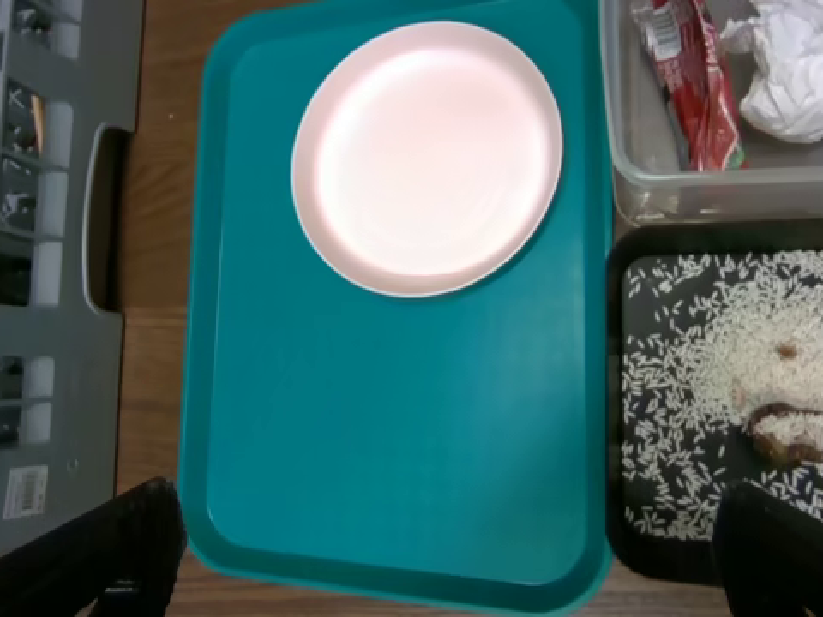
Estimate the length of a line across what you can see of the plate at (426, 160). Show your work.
True span ≈ 18.8 cm
Edge pixels: (292, 158), (561, 158)
Span in pixels = 561 - 292 = 269 px
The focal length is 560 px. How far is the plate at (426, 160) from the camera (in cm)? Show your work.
Distance from the camera = focal length · true span / span in pixels = 560 · 18.8 / 269 = 39.1 cm
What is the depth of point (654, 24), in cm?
33.9
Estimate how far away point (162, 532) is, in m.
0.089
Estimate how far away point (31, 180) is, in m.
0.392
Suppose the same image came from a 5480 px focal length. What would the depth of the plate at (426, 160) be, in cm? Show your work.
Distance from the camera = focal length · true span / span in pixels = 5480 · 18.8 / 269 = 383.0 cm
